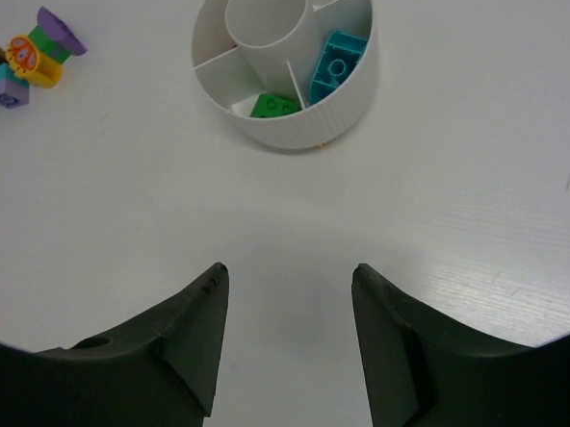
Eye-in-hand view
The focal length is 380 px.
Prompt: Say how far the spot at [340, 245] is from the spot at [465, 236]. (in meters)
Response: 0.104 m or so.

Prompt: Which is closer: the spot at [165, 123], the spot at [240, 349]?
Response: Going with the spot at [240, 349].

Prompt: Let me know whether the spot at [465, 233] is farther from the camera than 0.12 m. Yes or no?
Response: yes

Prompt: What's the distance between the spot at [417, 393] and the spot at [240, 349]? (in meters)
Response: Somewhere around 0.295 m.

Prompt: What's the camera depth reading for the spot at [340, 245]? (in meters)
Response: The depth is 0.335 m.

Prompt: Can you tell me which is farther away, the spot at [0, 13] or the spot at [417, 393]?
Response: The spot at [0, 13] is the farther one.

Prompt: Compute the depth of the spot at [465, 236] in camera coordinates. (in meters)
Response: Depth: 0.306 m.

Prompt: dist the spot at [0, 13] to the spot at [465, 233]? (in meters)
Response: That's roughly 0.650 m.

